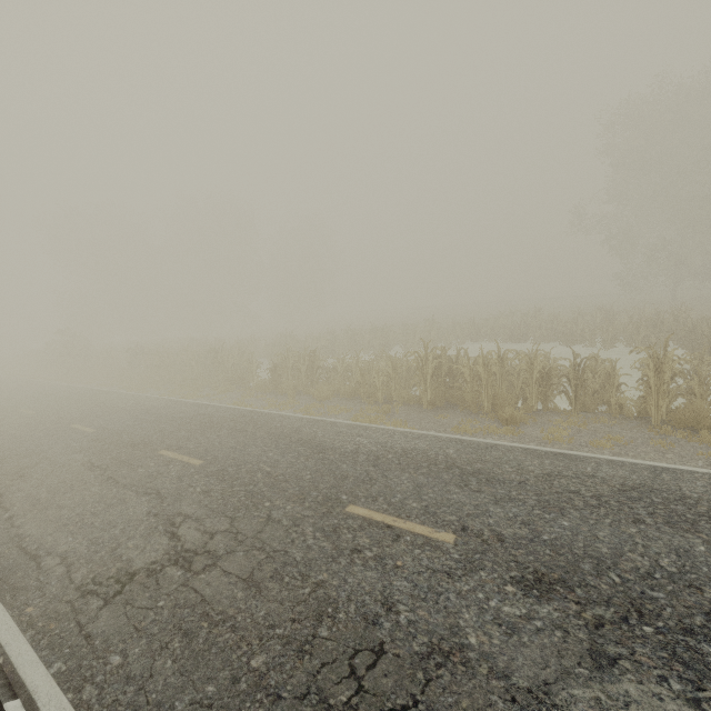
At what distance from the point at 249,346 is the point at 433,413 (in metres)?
16.4

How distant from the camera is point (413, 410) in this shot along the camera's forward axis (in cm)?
1106

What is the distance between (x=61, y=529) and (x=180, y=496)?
189 cm

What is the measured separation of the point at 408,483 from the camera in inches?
250

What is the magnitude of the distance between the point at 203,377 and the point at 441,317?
30487 mm

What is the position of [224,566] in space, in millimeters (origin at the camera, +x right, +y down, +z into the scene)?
(-1764, 2845, 4805)

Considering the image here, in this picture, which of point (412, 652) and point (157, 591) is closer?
point (412, 652)

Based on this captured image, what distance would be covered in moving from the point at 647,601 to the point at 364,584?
9.62ft

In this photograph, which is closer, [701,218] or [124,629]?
[124,629]

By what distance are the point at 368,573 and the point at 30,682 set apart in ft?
11.8

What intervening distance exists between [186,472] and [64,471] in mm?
3368

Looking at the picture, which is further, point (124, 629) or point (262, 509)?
point (262, 509)

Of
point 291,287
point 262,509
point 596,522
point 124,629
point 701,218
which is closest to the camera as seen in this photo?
point 124,629

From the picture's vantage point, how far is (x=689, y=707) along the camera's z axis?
108 inches

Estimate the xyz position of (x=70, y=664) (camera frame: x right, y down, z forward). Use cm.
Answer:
(-298, 324, 372)

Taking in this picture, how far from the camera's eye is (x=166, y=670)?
3523 mm

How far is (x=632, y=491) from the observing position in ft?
18.1

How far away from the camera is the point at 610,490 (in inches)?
221

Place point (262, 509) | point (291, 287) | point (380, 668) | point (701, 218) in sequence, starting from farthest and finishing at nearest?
point (291, 287)
point (701, 218)
point (262, 509)
point (380, 668)
